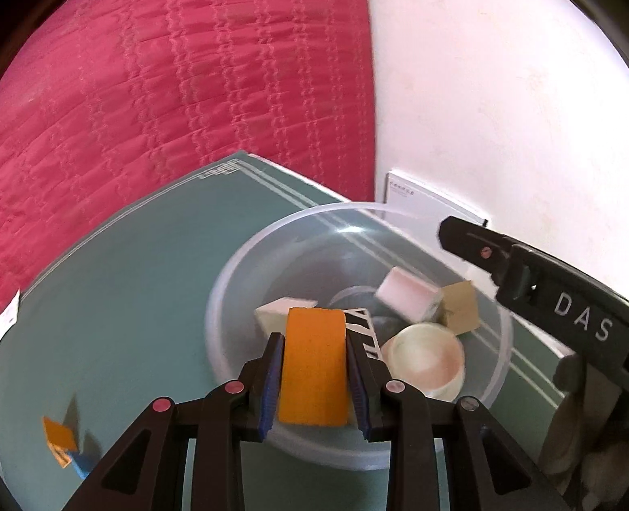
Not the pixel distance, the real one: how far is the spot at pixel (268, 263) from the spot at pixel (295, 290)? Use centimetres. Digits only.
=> 3
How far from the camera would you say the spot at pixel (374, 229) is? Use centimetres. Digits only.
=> 25
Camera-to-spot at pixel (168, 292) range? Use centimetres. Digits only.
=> 22
